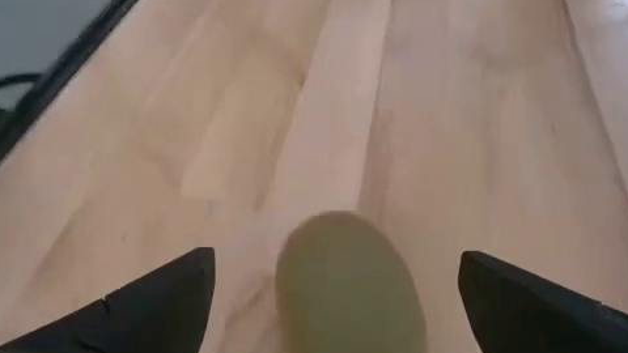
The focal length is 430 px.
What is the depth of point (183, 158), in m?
0.233
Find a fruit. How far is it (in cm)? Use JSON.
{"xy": [351, 310], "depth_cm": 13.4}
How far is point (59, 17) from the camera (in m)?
0.319
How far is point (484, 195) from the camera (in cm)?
21.9
